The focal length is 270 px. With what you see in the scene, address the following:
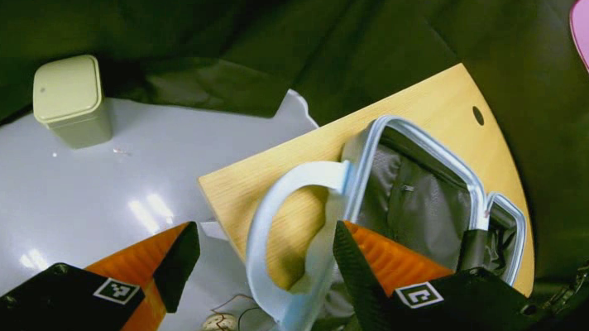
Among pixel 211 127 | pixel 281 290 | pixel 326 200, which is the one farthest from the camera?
pixel 211 127

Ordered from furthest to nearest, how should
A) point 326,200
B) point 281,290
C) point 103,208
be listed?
point 103,208
point 326,200
point 281,290

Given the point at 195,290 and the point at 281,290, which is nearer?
the point at 281,290

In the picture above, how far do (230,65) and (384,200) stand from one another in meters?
0.74

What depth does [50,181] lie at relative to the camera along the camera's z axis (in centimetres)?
61.6

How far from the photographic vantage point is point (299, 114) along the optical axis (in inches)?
44.20

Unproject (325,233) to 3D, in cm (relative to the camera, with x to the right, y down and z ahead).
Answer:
(2.5, 6.3, 20.8)

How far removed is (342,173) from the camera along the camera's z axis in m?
0.21

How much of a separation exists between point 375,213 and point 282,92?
0.82 m

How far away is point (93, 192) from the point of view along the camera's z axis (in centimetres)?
69.0

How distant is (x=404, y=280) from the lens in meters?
0.09

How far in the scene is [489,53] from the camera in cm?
50.5

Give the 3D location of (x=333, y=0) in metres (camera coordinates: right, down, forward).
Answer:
(0.126, -0.529, 0.616)

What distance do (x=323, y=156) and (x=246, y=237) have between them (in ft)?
0.38

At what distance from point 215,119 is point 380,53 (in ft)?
2.13

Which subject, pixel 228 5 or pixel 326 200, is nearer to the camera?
pixel 326 200

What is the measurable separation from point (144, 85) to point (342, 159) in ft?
2.48

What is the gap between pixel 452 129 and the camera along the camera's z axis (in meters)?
0.43

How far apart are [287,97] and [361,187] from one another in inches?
38.58

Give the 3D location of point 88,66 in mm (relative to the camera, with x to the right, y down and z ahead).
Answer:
(-506, -252, 460)

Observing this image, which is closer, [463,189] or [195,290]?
[463,189]

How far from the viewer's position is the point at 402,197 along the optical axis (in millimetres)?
255

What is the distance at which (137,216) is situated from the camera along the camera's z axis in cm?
74.9
